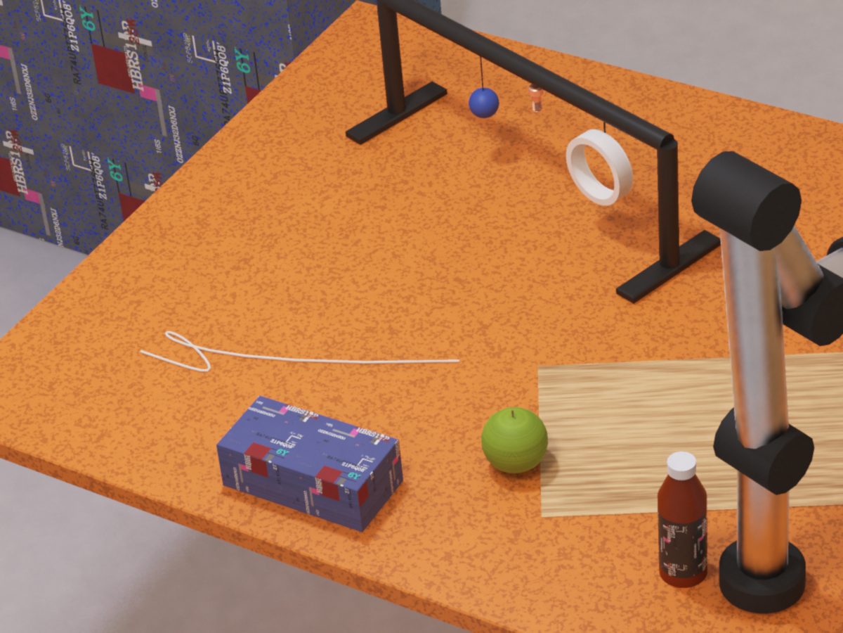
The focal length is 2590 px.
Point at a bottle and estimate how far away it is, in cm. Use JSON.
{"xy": [682, 524], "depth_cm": 273.0}
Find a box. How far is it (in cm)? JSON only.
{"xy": [310, 463], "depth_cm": 289.5}
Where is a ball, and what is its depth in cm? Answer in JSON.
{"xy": [483, 103], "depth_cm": 333.2}
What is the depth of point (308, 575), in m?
4.049
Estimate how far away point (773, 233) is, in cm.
242.5
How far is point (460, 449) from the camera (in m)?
2.989
